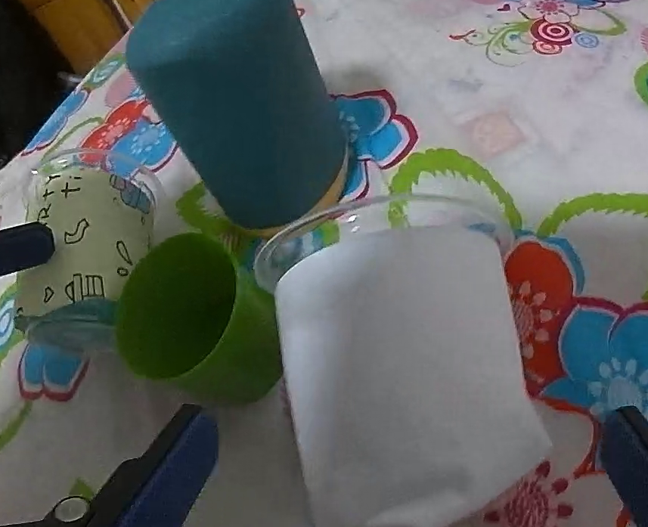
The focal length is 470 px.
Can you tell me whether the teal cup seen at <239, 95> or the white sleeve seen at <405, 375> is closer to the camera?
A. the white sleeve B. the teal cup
A
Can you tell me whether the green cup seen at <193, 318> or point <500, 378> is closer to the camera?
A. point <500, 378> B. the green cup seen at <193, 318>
A
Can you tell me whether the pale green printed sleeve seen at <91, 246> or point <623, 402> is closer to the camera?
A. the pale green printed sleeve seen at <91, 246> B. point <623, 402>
B
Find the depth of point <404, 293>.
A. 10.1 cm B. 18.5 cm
A
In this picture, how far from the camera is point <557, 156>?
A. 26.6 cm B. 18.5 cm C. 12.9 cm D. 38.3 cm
B
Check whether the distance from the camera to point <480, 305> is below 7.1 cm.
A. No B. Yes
A
